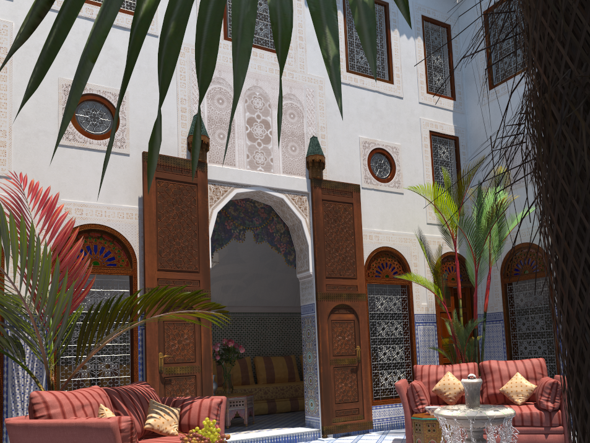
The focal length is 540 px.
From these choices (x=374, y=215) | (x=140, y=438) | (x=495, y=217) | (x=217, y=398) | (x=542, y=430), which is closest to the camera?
(x=140, y=438)

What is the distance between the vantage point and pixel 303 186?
5423mm

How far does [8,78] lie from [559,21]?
4612 mm

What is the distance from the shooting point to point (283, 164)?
17.7ft

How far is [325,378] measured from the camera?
4989mm

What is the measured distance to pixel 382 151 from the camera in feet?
19.9

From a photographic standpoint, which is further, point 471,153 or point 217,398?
point 471,153

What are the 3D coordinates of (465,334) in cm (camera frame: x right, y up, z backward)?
(160, -105, -497)

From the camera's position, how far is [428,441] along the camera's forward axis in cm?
370

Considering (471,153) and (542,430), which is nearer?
(542,430)

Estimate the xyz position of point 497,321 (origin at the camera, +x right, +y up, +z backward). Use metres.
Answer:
(2.30, -1.13, -6.06)

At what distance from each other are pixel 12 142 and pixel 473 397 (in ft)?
12.2

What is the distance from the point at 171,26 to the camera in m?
1.45

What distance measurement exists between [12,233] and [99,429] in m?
1.10

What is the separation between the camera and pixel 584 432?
0.47 m

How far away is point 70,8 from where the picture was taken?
3.96 feet

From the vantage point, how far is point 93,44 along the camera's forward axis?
129 cm

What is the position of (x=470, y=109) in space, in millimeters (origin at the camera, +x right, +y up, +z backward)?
(2120, 1329, -6826)

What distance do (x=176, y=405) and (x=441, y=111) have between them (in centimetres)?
476

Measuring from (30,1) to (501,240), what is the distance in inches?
179

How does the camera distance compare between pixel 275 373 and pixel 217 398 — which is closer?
pixel 217 398

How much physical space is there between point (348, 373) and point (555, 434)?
6.26 ft

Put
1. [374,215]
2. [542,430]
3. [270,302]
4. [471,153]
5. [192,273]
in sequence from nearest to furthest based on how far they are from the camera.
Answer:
[542,430], [192,273], [374,215], [471,153], [270,302]
